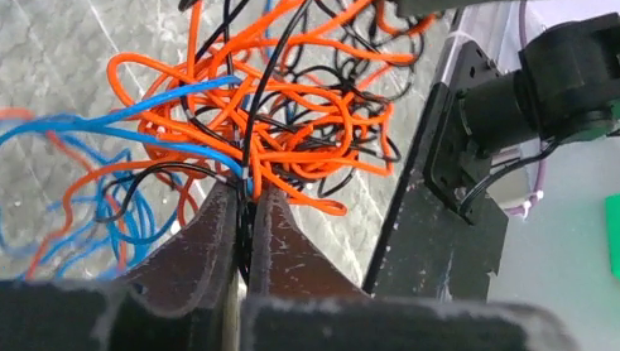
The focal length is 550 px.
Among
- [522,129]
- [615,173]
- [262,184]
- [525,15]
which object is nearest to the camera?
[262,184]

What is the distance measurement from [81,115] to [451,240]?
1.010ft

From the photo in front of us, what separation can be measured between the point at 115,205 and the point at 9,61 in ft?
0.292

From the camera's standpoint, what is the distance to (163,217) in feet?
0.964

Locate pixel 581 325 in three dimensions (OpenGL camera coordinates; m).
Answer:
(0.265, -0.145, -0.563)

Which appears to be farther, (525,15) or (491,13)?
(525,15)

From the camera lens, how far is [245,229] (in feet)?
0.373

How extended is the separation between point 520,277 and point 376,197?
0.186m

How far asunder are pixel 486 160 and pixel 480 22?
19.0 centimetres

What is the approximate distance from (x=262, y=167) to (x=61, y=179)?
0.530 ft

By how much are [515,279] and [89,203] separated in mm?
386

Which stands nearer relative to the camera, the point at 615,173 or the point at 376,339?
the point at 376,339

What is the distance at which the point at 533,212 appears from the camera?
0.563 meters

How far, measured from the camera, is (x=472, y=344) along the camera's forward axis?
34 mm

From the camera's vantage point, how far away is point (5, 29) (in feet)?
0.851

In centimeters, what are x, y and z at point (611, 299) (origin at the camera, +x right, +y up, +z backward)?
(32.8, -13.4, -62.6)

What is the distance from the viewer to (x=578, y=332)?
0.556 m

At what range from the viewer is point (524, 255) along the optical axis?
527 millimetres

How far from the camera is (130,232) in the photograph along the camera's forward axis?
0.914 ft

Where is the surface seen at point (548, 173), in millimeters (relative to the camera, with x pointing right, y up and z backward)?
(259, 3, -610)

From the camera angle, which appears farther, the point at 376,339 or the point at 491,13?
the point at 491,13

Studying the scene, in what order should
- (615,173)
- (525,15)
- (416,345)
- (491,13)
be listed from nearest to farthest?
(416,345) < (491,13) < (525,15) < (615,173)

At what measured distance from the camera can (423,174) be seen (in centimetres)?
45.7
